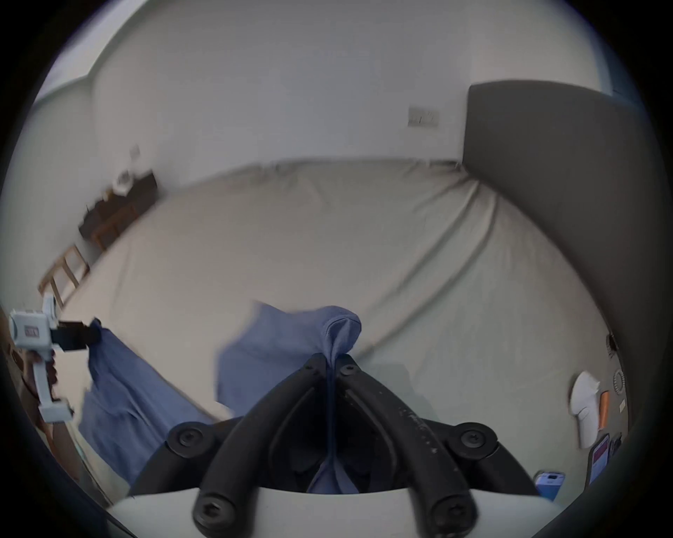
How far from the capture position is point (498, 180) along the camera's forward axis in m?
0.596

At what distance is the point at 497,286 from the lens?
0.289 meters

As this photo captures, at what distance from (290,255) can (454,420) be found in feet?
1.278

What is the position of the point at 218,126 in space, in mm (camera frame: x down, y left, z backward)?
(-898, 740, -894)

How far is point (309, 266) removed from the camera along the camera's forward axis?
371 millimetres

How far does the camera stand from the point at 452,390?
18.7cm

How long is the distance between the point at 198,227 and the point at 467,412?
805mm

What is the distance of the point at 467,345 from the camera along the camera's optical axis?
22.5 centimetres

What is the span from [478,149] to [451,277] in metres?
0.865

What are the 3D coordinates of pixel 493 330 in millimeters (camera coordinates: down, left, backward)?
(92, -238, -232)

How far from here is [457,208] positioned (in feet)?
1.637

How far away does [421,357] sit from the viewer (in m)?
0.226

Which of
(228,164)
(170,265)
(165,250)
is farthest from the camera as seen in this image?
(228,164)

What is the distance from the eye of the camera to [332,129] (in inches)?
36.29

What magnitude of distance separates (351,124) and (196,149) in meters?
1.058

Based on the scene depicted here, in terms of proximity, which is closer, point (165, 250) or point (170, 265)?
point (170, 265)

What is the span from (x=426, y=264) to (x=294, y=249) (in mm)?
266

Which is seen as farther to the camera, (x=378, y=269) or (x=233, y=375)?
(x=378, y=269)

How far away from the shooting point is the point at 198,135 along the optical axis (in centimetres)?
91.8

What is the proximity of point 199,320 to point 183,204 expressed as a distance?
0.908m

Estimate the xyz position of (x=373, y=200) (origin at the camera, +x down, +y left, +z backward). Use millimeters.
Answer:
(-205, -109, -563)

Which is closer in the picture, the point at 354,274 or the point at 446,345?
the point at 446,345

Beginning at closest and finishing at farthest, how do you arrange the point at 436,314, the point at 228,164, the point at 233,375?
the point at 233,375, the point at 436,314, the point at 228,164
